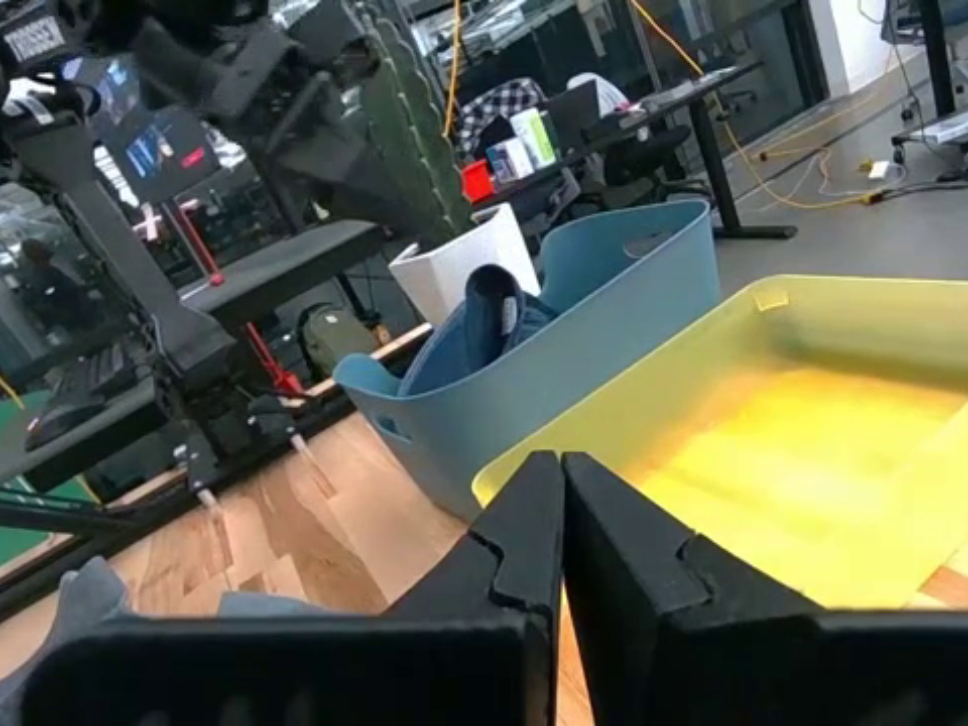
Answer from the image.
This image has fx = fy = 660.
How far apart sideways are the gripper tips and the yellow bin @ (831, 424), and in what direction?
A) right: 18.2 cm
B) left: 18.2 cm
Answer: A
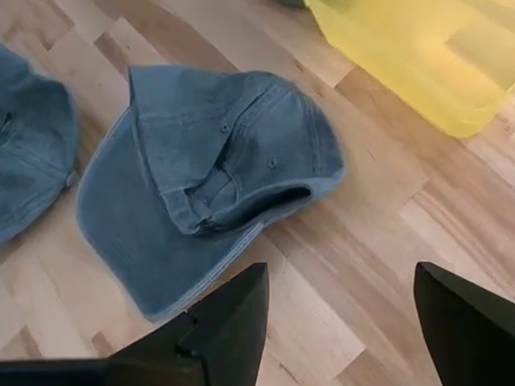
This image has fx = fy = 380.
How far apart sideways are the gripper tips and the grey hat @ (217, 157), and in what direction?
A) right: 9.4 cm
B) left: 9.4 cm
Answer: B
